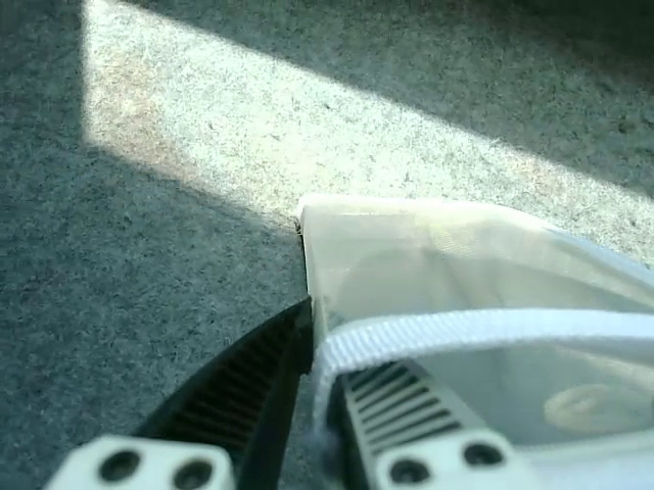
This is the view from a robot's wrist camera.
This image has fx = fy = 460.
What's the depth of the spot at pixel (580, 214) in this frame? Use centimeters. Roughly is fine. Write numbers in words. thirty centimetres
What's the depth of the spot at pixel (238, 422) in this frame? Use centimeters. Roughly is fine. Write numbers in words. nine centimetres
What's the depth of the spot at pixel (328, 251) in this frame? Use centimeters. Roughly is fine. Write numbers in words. twenty-eight centimetres
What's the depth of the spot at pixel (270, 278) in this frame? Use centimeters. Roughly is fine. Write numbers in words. twenty-eight centimetres
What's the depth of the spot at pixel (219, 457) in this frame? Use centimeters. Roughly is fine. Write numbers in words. seven centimetres
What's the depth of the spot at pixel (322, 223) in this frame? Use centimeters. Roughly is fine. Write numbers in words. twenty-nine centimetres
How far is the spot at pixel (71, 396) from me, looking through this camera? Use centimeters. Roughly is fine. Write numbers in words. twenty-six centimetres
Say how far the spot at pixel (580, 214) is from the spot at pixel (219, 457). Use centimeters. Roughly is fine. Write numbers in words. thirty centimetres
